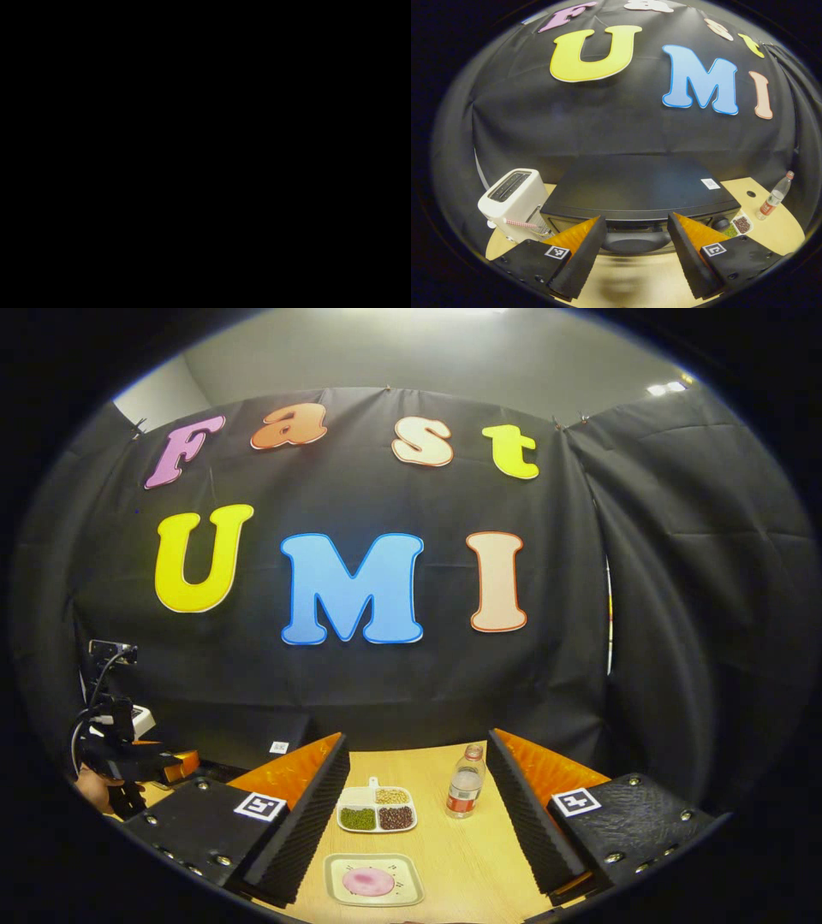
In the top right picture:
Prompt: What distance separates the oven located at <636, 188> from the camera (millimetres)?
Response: about 233 mm

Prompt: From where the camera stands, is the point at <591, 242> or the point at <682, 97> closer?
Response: the point at <591, 242>

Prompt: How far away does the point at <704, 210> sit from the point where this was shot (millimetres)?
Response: about 159 mm

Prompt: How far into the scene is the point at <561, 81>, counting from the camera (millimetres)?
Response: about 379 mm

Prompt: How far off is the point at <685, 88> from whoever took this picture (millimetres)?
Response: about 376 mm

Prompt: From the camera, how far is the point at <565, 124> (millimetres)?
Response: about 447 mm

